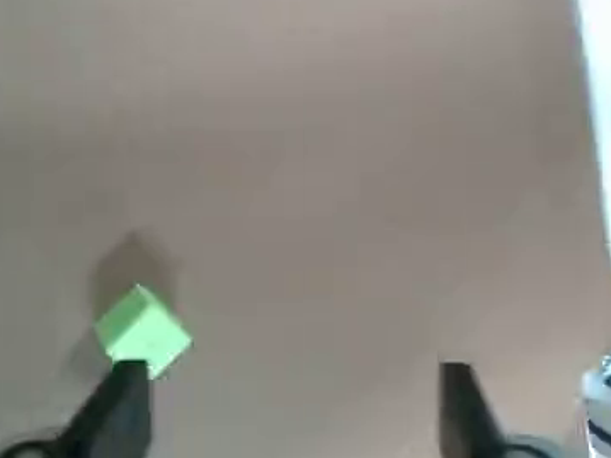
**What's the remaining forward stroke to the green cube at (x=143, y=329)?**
39 mm

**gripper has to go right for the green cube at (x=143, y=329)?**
No

